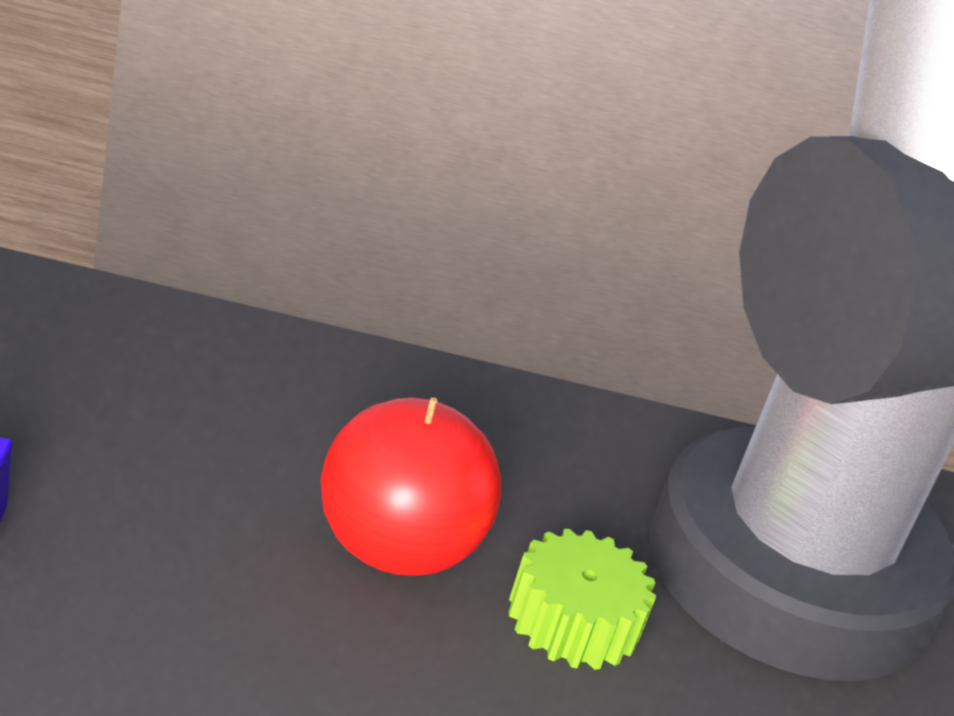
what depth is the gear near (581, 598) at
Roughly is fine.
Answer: Around 585mm.
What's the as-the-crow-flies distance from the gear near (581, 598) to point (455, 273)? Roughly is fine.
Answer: Around 1262mm.
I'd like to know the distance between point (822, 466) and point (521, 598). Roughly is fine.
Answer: Around 122mm.
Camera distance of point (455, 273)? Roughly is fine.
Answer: Around 1831mm.
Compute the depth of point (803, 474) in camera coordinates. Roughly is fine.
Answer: Around 595mm.
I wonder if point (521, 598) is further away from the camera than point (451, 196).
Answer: No.
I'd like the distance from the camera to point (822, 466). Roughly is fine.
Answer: Around 588mm.
